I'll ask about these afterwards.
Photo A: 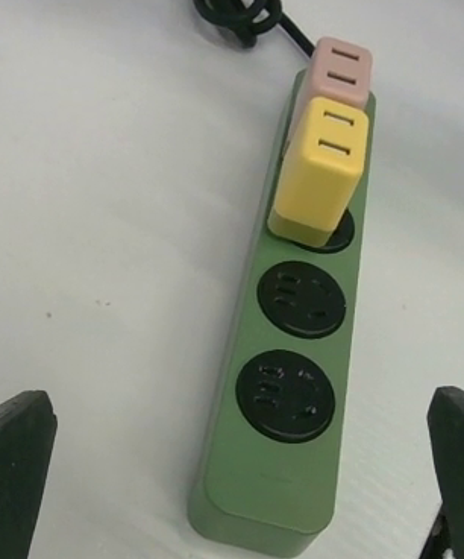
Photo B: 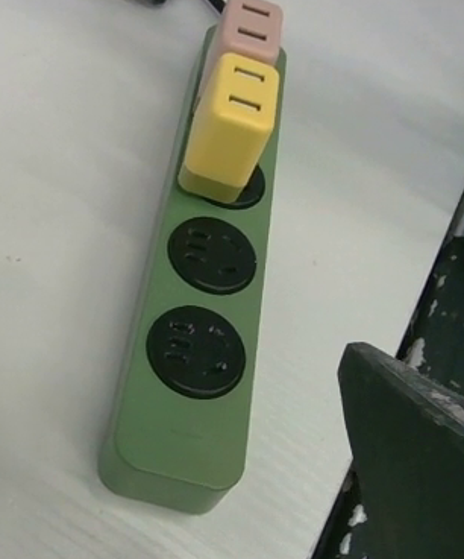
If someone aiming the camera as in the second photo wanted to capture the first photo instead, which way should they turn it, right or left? left
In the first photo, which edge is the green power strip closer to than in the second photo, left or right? right
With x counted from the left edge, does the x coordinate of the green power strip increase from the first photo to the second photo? no
